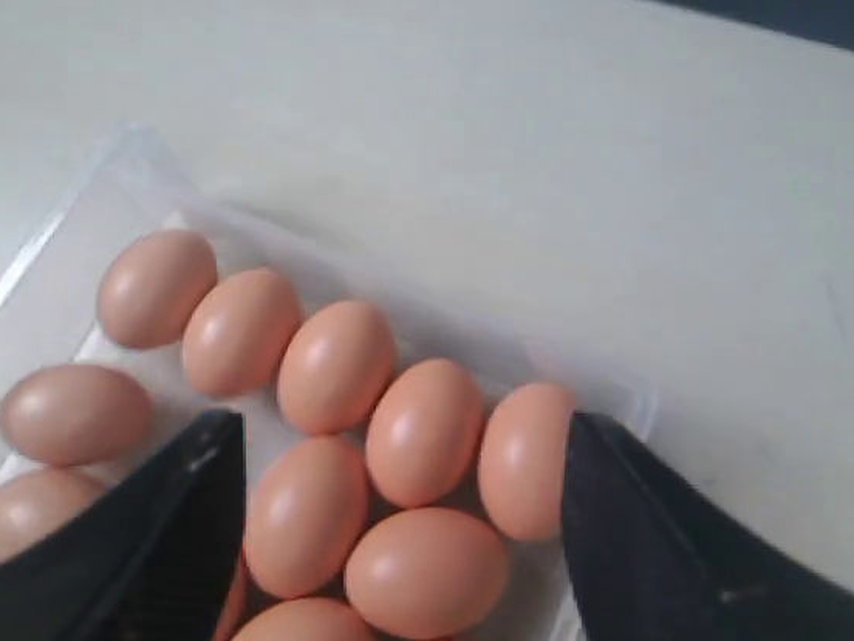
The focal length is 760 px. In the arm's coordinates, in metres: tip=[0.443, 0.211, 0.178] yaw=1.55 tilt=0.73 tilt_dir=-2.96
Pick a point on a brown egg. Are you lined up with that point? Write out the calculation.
Brown egg: pixel (426, 573)
Where the gripper would land if lowered straight down: (476, 509)
Gap right in the picture ~ -0.015 m
Gap up in the picture ~ -0.020 m
Picture right, in the arm's axes = (cos(yaw), sin(yaw)) = (cos(1.55), sin(1.55)) = (0.021, 1.000)
Picture up, in the arm's axes = (-sin(yaw), cos(yaw)) = (-1.000, 0.021)
Move = gap right * picture right + gap up * picture up = -0.015 * (0.021, 1.000) + (-0.020) * (-1.000, 0.021) = (0.020, -0.015) m
Target = tip + move = (0.443, 0.211) + (0.020, -0.015) = (0.463, 0.196) m
Distance to move = sqrt(0.020**2 + (-0.015)**2) = 0.025 m
Lined up (within 0.02 m)? 0.025 >= 0.02, so no
